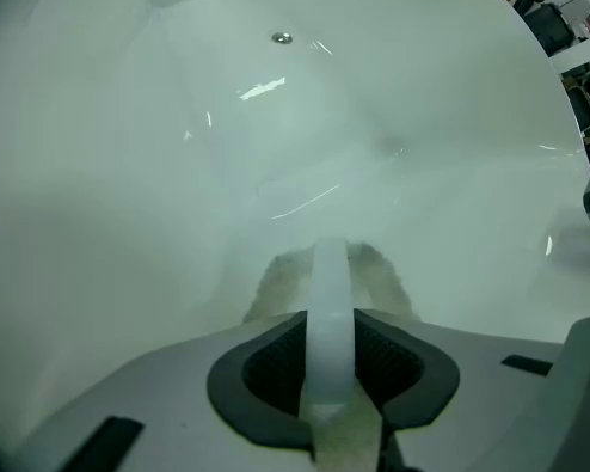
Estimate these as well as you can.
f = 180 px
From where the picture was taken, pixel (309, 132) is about 40 cm away.
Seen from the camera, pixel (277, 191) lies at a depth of 39 cm.
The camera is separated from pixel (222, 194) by 37 cm.
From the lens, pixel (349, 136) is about 41 cm away.
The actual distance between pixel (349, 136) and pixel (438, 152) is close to 25 cm.
